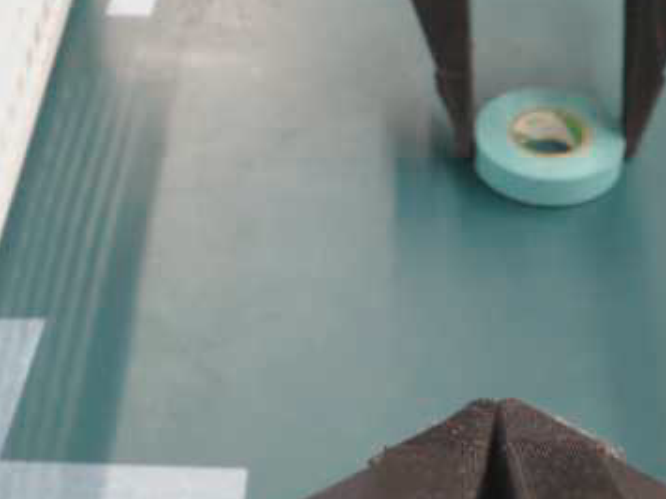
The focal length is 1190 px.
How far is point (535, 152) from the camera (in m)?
0.407
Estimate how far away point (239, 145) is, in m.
0.413
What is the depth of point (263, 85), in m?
0.436
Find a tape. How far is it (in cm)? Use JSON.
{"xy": [548, 152], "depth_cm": 41.0}
